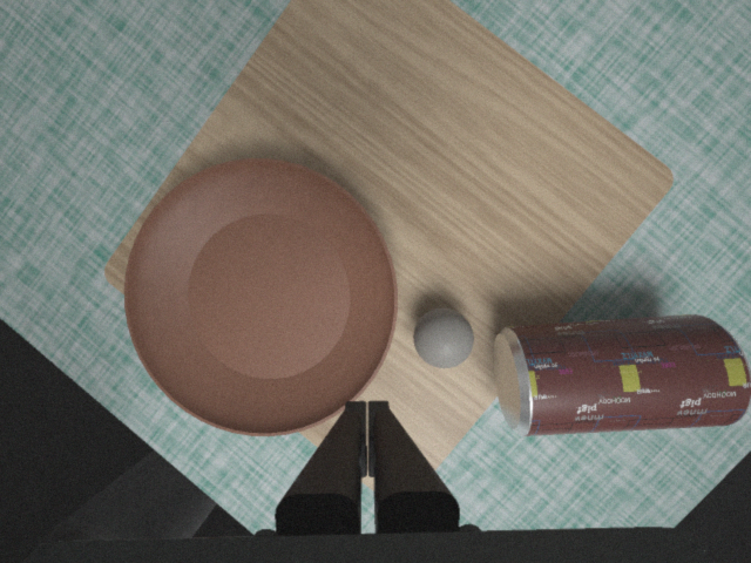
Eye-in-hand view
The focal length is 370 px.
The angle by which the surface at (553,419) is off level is 24 deg.
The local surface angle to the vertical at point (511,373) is 0 deg.
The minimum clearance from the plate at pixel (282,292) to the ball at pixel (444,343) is 1.3 centimetres.
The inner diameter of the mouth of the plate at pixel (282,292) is 18.5 centimetres.
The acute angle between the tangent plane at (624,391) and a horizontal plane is 2 deg.
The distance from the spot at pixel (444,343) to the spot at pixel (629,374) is 9.9 centimetres.
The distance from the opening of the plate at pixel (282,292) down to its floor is 1.9 centimetres.
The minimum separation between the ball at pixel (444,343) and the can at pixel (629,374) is 1.5 centimetres.
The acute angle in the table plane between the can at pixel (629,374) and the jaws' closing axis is 4 deg.
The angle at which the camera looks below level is 85 deg.
